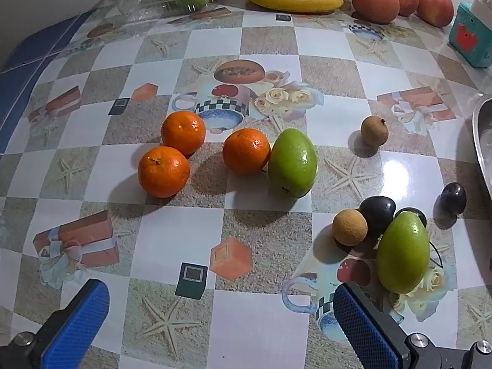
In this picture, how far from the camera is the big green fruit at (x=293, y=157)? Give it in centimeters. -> Its depth is about 17.4 centimeters.
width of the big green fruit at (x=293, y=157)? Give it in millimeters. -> Maybe 34 millimeters.
